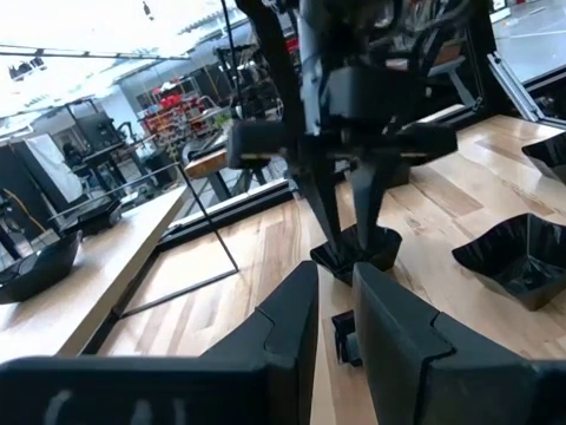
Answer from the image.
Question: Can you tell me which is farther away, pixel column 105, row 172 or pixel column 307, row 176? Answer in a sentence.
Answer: Looking at pixel column 105, row 172 and pixel column 307, row 176, the one further back is pixel column 105, row 172.

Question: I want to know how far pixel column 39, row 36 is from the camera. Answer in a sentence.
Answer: In this image, the depth of pixel column 39, row 36 is roughly 4.07 m.

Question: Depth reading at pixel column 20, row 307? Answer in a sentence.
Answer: Relative to the camera, pixel column 20, row 307 sits at a depth of 0.35 m.

